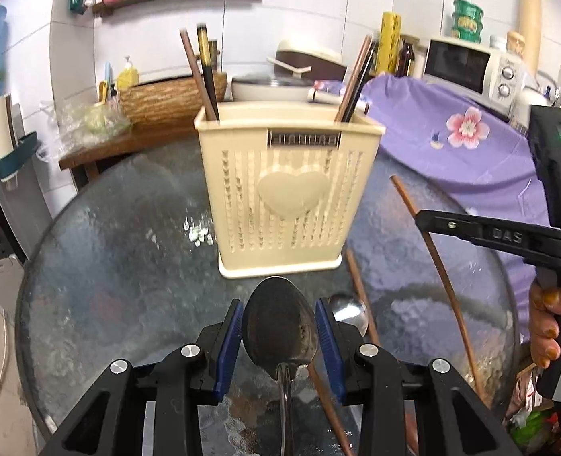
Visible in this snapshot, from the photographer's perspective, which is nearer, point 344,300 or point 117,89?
point 344,300

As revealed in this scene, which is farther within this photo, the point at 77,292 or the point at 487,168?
the point at 487,168

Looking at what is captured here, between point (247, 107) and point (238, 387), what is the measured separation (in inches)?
9.37

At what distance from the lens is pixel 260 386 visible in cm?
16.4

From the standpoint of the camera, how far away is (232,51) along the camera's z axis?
887mm

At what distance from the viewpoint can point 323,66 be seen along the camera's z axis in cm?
83.0

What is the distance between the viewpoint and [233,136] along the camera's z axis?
0.507ft

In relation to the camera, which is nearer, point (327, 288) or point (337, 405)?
point (337, 405)

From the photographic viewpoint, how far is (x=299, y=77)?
2.455ft

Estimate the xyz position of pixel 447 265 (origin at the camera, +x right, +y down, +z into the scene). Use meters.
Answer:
(0.230, 0.049, 0.281)

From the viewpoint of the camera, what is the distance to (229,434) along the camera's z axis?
0.130 metres

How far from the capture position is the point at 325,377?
169 mm

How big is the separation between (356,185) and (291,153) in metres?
0.065

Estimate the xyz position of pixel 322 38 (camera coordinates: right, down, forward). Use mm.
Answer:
(202, -943, 940)

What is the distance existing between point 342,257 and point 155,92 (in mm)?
667

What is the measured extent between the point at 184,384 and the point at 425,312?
253mm

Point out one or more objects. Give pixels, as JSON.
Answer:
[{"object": "round glass table", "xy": [121, 259]}]

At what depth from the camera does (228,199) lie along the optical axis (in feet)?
0.617
